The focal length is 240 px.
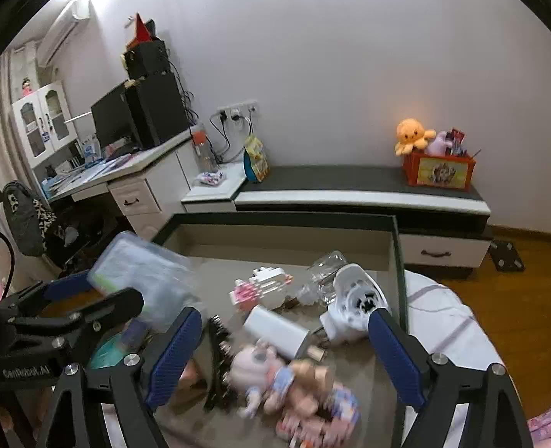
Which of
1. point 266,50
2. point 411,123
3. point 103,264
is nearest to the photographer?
point 103,264

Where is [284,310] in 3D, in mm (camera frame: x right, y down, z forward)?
(9, 81, 213)

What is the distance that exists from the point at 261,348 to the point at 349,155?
1.148 meters

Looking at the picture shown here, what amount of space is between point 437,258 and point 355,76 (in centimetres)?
90.9

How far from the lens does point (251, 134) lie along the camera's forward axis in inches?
45.86

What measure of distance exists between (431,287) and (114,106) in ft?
5.542

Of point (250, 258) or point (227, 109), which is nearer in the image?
point (250, 258)

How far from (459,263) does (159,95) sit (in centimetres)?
165.8

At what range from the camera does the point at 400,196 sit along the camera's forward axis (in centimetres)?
87.1

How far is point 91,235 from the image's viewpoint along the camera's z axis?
1385 mm

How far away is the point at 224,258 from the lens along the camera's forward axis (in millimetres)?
289

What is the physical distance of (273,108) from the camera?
3.587 feet

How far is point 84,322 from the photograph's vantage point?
79 mm

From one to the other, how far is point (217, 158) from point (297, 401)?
1.360 meters

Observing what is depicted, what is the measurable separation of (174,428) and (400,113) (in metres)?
1.247

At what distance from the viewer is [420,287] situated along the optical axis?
203 mm

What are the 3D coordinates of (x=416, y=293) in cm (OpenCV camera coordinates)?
(13.9, 6.6, 19.7)

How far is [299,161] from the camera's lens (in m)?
1.238

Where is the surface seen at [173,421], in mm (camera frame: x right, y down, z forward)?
(-88, 161, 132)

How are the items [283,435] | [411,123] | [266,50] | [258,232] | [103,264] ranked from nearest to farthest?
1. [283,435]
2. [103,264]
3. [258,232]
4. [411,123]
5. [266,50]

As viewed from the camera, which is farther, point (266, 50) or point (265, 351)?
point (266, 50)

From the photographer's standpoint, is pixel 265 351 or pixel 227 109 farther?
pixel 227 109

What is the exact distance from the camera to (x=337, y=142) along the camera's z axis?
1.116m
